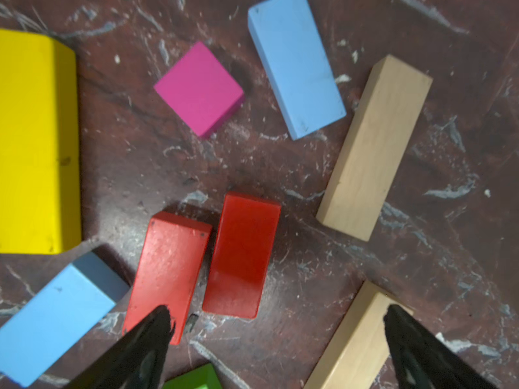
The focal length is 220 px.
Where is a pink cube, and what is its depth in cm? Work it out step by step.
Location: (199, 88)
Edges: (176, 113), (225, 68)
Size in pixels = √((225 - 176)² + (113 - 68)²) = 67 px
Actual size ≈ 3.0 cm
Depth = focal length × actual size / size in pixels = 220 × 3.0 / 67 = 9.9 cm
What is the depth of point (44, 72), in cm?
9.5
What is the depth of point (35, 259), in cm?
11.7
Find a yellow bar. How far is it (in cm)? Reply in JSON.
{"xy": [24, 141], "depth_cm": 9.7}
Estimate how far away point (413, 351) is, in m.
0.08
